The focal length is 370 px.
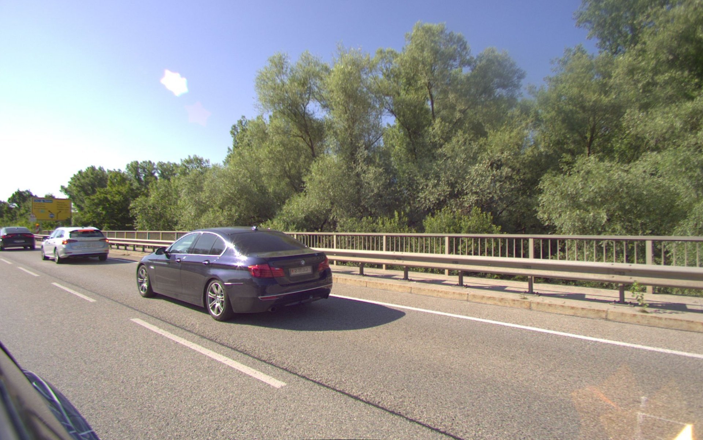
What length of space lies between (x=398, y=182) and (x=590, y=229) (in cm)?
1146

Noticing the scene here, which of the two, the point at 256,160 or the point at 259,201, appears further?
the point at 256,160

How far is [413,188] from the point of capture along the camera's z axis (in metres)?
20.7

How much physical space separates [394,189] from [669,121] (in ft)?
40.5

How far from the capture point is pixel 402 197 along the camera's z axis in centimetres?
2160

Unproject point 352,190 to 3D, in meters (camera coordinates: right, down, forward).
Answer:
(0.34, -1.59, 21.30)

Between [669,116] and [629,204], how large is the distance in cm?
374

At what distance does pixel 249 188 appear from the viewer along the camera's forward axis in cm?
2301

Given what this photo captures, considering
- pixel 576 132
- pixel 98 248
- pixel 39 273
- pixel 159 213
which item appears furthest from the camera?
pixel 159 213

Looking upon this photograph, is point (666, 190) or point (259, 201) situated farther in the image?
point (259, 201)

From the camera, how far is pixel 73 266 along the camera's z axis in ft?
49.1

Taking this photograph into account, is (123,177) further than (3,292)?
Yes

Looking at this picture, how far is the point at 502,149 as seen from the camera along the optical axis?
20.3 metres

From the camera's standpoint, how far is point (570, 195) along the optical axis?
1391cm

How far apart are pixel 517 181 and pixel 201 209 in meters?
19.9

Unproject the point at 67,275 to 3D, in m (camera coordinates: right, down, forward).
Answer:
(-9.09, 1.81, 11.91)

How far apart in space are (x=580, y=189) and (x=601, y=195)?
71 centimetres

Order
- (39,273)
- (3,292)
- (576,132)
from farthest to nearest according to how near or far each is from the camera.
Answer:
(576,132), (39,273), (3,292)

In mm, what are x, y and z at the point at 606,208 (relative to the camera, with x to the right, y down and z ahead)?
(10148, -409, 14207)

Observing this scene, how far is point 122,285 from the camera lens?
9.70m

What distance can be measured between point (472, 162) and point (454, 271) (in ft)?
42.7

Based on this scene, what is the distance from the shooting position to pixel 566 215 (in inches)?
574

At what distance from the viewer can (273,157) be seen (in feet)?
82.8
